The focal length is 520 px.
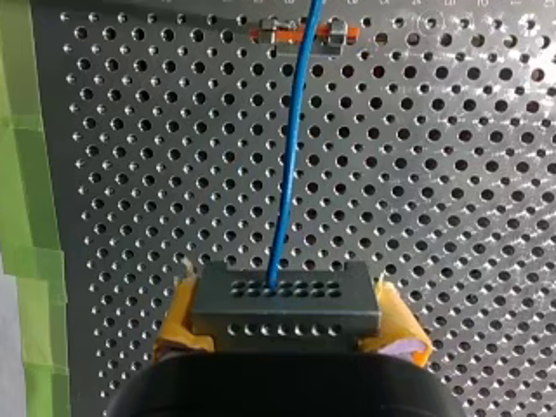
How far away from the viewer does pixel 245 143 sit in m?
0.373

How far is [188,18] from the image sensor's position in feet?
1.142

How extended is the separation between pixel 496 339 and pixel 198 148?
10.39 inches

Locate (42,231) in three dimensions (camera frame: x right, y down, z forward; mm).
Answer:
(-182, 18, 405)

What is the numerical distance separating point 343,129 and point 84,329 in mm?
263

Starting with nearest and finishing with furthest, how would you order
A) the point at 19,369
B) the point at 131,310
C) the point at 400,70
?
1. the point at 400,70
2. the point at 131,310
3. the point at 19,369

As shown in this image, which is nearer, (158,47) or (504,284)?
(158,47)

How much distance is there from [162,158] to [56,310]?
160 millimetres

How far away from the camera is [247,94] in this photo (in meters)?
0.359

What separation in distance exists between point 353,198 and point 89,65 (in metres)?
0.206

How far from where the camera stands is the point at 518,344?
39.4 centimetres

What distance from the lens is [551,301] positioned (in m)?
0.382

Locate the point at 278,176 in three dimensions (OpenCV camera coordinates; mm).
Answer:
(1, -23, 374)

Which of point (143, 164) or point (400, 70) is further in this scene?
point (143, 164)

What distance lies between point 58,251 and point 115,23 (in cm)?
17.8

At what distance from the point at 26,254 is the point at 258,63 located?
0.771 feet

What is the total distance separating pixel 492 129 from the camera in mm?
349

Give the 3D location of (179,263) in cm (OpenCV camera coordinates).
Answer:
(-7.6, 4.2, 40.1)

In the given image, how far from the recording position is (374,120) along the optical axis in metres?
0.355

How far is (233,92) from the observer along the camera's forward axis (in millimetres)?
358

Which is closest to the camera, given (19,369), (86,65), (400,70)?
(400,70)

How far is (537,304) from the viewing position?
0.383 meters
